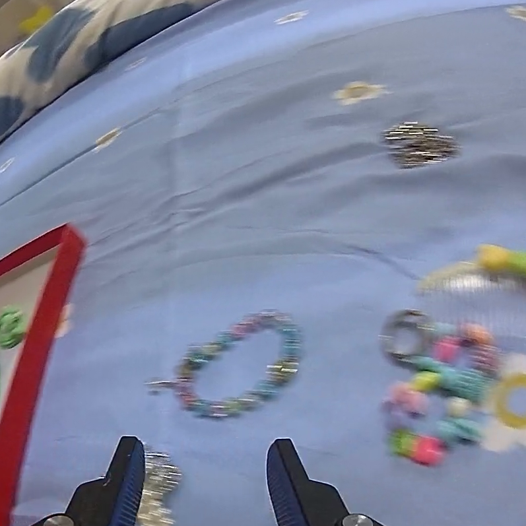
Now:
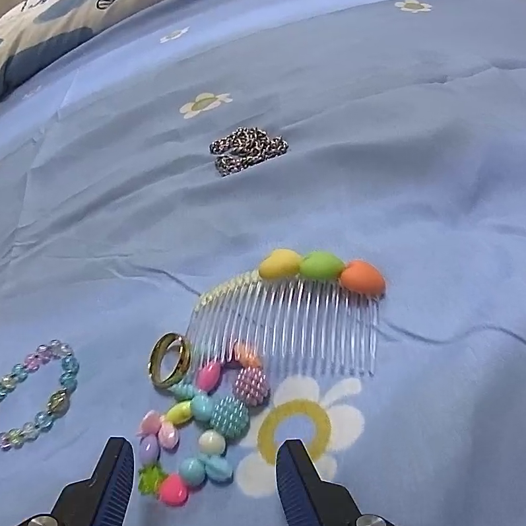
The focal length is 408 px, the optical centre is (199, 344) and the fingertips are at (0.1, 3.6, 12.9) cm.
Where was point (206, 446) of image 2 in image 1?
[457, 411]
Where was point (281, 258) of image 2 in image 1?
[494, 252]
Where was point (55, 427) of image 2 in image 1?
[283, 397]
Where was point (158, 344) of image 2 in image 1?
[390, 320]
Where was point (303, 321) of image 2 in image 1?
[514, 308]
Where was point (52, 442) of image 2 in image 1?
[281, 412]
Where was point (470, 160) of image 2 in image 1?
out of view
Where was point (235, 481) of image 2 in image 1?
[484, 441]
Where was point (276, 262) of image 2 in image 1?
[493, 257]
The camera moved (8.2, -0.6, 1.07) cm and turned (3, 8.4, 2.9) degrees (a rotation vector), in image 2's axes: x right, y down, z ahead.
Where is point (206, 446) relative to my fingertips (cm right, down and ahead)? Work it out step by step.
Same point in image 1: (457, 411)
Lens distortion: too large to triangulate
Depth by eye ≈ 14.0 cm
Right of the camera = (x - centre x) * depth / focal length = (206 - 199) * 14.0 / 408 = 0.2 cm
Down from the camera = (y - centre y) * depth / focal length = (446 - 344) * 14.0 / 408 = 3.5 cm
Offset = (right, down, depth) - fingertips = (0.2, 3.5, 14.0) - (0.1, 3.6, 12.9) = (0.1, -0.1, 1.1) cm
Would the fingertips close on that exact spot? maybe
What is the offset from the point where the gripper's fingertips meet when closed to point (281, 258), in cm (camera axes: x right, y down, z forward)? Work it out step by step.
Same point in image 1: (494, 252)
Lens distortion: too large to triangulate
Depth by eye ≈ 16.1 cm
Right of the camera = (x - centre x) * depth / focal length = (281 - 199) * 16.1 / 408 = 3.2 cm
Down from the camera = (y - centre y) * depth / focal length = (258 - 344) * 16.1 / 408 = -3.4 cm
Offset = (right, down, depth) - fingertips = (3.2, -3.4, 16.1) - (0.1, 3.6, 12.9) = (3.1, -7.0, 3.2) cm
Would the fingertips close on that exact spot? no
